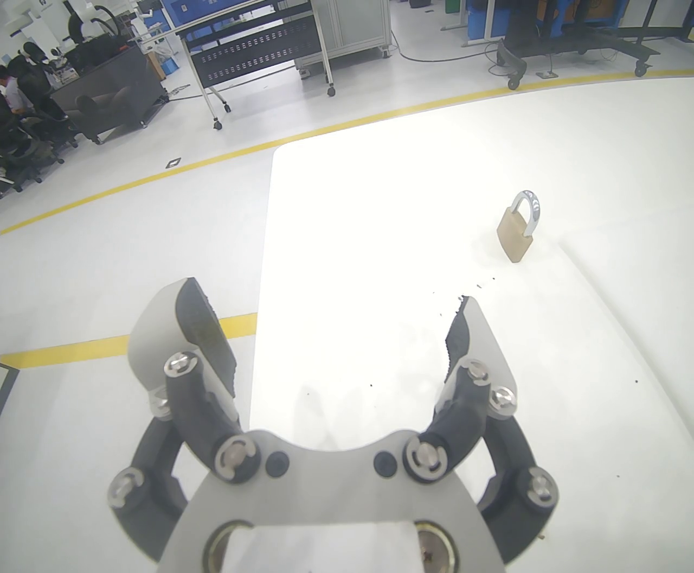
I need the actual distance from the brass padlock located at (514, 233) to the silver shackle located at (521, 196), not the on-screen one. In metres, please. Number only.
0.034
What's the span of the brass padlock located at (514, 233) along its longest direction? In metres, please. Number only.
0.061
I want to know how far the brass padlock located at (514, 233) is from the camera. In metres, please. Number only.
0.239
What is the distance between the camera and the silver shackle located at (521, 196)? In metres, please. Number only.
0.223
